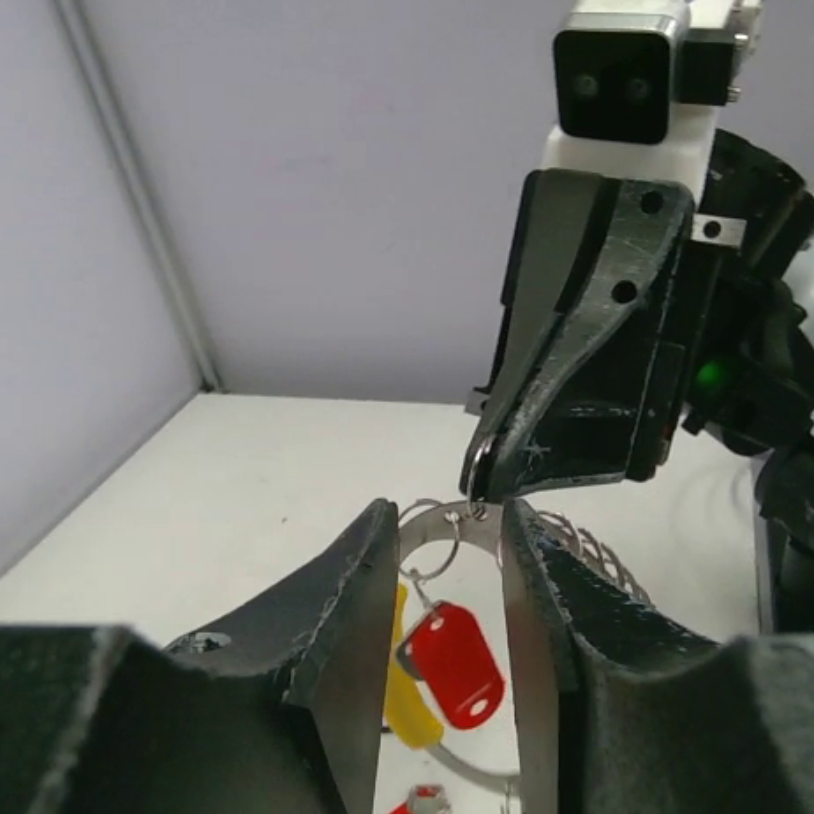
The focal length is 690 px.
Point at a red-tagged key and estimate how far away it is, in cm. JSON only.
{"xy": [444, 647], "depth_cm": 20.1}
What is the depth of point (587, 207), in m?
0.228
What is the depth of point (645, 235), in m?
0.219
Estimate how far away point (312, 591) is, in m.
0.092
